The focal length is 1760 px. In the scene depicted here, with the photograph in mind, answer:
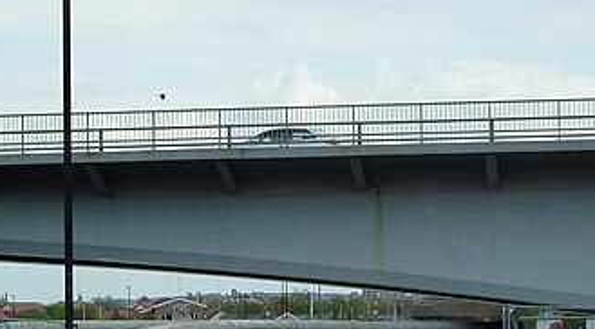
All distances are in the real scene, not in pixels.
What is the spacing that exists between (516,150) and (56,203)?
10.9 m

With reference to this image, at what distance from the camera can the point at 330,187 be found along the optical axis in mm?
40633

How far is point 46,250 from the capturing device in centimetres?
4186

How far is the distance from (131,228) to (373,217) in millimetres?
5702

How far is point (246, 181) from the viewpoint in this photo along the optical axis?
40.7 m

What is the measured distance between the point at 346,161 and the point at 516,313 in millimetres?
6650

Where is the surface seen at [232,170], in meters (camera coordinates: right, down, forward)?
(-1.48, 0.14, 40.16)

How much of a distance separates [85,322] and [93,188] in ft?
49.4

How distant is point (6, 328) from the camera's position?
39.9 m

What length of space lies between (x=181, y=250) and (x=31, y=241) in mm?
3732

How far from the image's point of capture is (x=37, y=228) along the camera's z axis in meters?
41.7

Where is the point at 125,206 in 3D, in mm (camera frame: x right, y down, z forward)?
(-4031, 993, 41363)

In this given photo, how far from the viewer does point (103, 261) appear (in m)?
41.5

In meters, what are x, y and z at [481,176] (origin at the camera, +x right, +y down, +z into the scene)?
(4.10, 0.27, 40.01)

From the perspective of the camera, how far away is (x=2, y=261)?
4743 centimetres

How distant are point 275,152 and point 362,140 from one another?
194cm

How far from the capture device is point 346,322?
53081mm

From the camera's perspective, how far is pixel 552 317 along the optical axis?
3346cm
